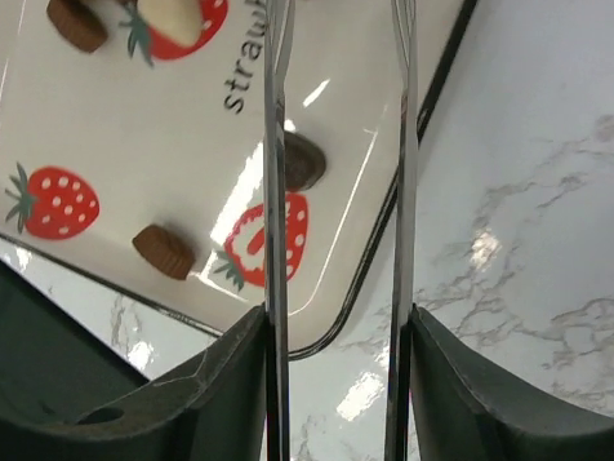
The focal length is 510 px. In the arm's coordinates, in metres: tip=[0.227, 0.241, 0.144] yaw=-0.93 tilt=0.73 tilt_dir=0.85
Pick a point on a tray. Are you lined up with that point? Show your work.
Tray: pixel (128, 143)
Where the gripper would land, going straight down: (385, 250)
Gap right in the image ~ -0.151 m
Gap up in the image ~ 0.060 m
Image right, in the arm's axes = (cos(yaw), sin(yaw)) = (cos(-0.93), sin(-0.93)) = (0.598, -0.802)
Image up, in the arm's axes = (-sin(yaw), cos(yaw)) = (0.802, 0.598)
Move = gap right * image right + gap up * image up = -0.151 * (0.598, -0.802) + 0.060 * (0.802, 0.598) = (-0.042, 0.157) m
Target = tip + move = (0.227, 0.241) + (-0.042, 0.157) = (0.185, 0.398) m
Length of the move = sqrt((-0.042)**2 + 0.157**2) = 0.163 m
Lined up (within 0.02 m)? 0.163 >= 0.02, so no
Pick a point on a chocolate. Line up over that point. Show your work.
Chocolate: pixel (76, 22)
Where the gripper would land, going straight down: (385, 250)
Gap right in the image ~ -0.162 m
Gap up in the image ~ 0.122 m
Image right, in the arm's axes = (cos(yaw), sin(yaw)) = (cos(-0.93), sin(-0.93)) = (0.598, -0.802)
Image up, in the arm's axes = (-sin(yaw), cos(yaw)) = (0.802, 0.598)
Move = gap right * image right + gap up * image up = -0.162 * (0.598, -0.802) + 0.122 * (0.802, 0.598) = (0.001, 0.203) m
Target = tip + move = (0.227, 0.241) + (0.001, 0.203) = (0.228, 0.444) m
Length of the move = sqrt(0.001**2 + 0.203**2) = 0.203 m
Lined up before the move (within 0.02 m)? 0.203 >= 0.02, so no
